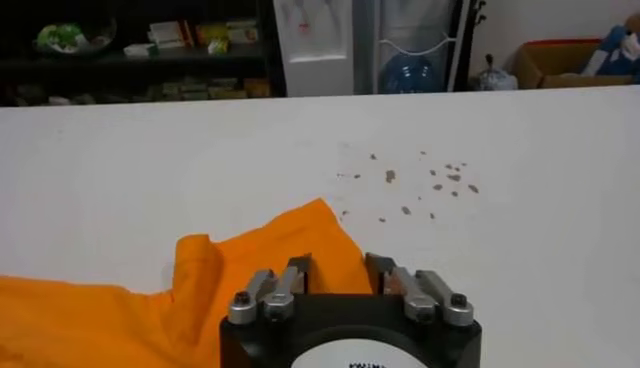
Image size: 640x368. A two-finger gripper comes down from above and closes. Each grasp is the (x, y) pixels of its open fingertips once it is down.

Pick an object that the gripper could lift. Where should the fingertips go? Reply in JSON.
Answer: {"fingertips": [[161, 276], [227, 278]]}

